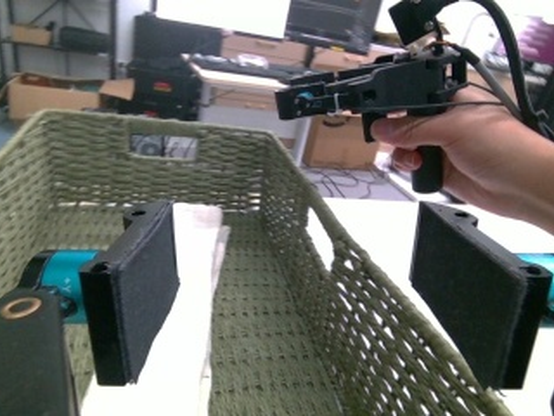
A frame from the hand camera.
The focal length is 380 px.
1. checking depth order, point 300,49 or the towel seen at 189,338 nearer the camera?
The towel seen at 189,338 is nearer the lens.
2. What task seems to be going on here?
Handling a white cloth in a basket
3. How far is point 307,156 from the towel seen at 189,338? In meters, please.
~2.43 meters
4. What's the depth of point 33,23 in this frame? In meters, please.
About 2.61 meters.
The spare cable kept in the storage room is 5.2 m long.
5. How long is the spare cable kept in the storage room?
The spare cable is 5.2 m long.
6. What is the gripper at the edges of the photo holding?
Nothing, its jaws are open
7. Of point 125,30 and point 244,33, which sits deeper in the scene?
Looks like point 125,30.
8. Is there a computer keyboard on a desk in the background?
Yes, there is
